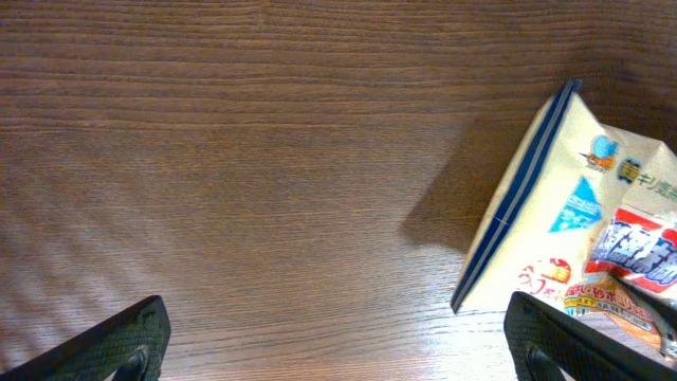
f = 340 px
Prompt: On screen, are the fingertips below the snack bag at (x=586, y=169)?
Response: yes

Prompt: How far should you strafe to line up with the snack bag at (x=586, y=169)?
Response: 0.133 metres to the right

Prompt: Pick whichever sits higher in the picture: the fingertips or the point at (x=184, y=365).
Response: the fingertips

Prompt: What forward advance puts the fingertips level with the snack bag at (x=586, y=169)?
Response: 0.098 metres

